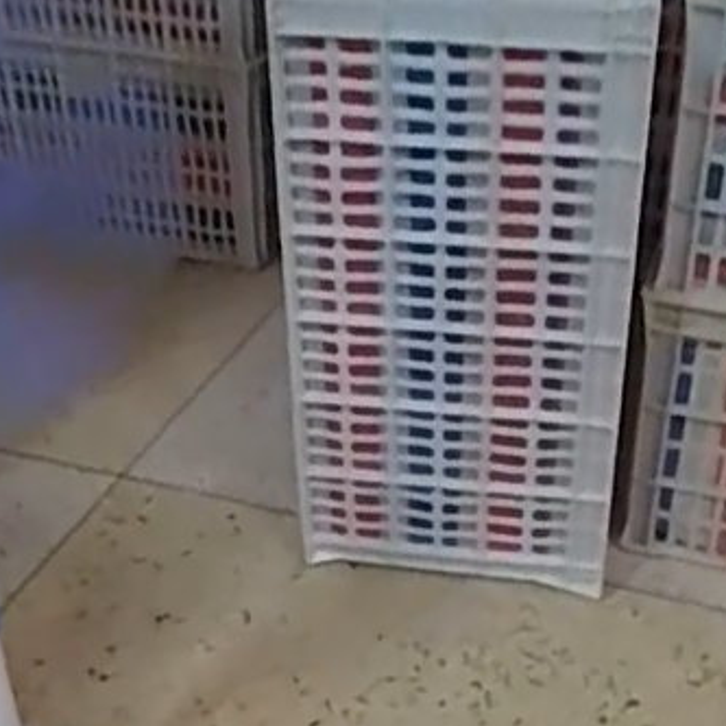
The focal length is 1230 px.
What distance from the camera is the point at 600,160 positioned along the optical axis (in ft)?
4.304

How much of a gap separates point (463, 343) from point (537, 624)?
1.322ft

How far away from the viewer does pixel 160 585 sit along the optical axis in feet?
5.531

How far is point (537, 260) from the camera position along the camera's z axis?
141.4cm

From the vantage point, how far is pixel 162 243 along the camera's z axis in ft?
8.633

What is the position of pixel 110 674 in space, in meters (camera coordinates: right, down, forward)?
(-0.325, 0.403, 1.613)

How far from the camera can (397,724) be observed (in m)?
1.505

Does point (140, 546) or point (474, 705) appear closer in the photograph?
point (474, 705)

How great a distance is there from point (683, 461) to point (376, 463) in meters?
0.415

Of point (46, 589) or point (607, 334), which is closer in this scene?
point (607, 334)

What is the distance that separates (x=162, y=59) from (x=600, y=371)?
1.129 meters

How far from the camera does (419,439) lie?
5.214ft

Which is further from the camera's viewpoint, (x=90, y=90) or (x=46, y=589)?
(x=90, y=90)

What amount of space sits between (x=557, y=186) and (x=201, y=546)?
726 mm

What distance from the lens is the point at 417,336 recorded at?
1.506 m

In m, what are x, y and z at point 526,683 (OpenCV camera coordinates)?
(0.206, 0.405, 1.537)

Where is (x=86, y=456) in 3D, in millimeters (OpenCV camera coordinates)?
(-450, 154, 2060)

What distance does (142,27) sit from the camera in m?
2.213

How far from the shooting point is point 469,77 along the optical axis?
1305 mm

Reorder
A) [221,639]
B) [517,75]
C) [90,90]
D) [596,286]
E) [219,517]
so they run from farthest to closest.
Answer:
1. [90,90]
2. [219,517]
3. [221,639]
4. [596,286]
5. [517,75]

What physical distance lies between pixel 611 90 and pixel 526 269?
0.795 ft

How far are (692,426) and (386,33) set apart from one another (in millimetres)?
646

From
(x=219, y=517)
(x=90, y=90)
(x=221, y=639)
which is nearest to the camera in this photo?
(x=221, y=639)
